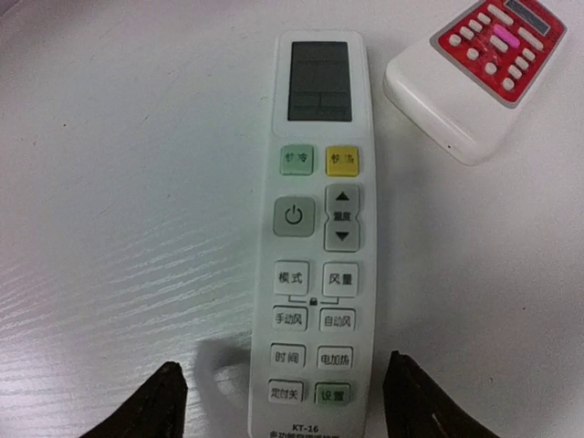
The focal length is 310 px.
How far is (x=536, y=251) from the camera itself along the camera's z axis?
0.325 feet

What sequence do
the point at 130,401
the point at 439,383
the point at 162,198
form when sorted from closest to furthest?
1. the point at 130,401
2. the point at 439,383
3. the point at 162,198

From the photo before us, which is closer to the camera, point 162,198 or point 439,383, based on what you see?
point 439,383

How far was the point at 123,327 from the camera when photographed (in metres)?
0.11

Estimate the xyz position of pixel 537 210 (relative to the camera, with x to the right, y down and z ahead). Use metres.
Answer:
(0.105, -0.004, 0.102)

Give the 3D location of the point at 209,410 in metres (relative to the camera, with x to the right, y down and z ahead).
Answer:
(-0.028, 0.071, 0.100)

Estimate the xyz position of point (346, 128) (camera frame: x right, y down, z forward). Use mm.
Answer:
(20, -30, 98)

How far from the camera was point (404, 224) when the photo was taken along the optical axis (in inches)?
4.25

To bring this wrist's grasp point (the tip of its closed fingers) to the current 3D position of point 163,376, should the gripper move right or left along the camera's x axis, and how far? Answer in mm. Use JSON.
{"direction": "left", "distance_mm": 34}

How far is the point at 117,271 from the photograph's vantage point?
11.6 centimetres

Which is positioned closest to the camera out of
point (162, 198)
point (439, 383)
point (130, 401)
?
point (130, 401)

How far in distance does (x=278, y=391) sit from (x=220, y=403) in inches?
1.35

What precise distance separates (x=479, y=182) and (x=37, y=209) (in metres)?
0.21

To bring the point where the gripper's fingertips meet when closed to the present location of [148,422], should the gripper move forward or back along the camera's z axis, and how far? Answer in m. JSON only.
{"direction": "back", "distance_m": 0.031}

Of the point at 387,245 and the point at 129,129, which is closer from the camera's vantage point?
the point at 387,245

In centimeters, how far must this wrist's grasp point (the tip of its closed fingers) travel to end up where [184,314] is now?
4.4

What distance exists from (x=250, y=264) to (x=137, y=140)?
0.254 ft

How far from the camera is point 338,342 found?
0.08m

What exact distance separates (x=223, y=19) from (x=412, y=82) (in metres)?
0.10

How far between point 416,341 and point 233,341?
0.07 m

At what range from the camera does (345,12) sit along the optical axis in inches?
5.28

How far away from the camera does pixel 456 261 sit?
103 millimetres

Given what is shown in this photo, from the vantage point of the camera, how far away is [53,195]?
0.425 ft

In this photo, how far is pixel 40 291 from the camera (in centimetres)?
11.9

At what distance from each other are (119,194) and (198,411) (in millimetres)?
95

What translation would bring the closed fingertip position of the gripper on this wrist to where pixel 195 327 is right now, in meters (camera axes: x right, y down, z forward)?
(-0.032, -0.013, 0.014)

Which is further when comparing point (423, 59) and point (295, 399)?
point (423, 59)
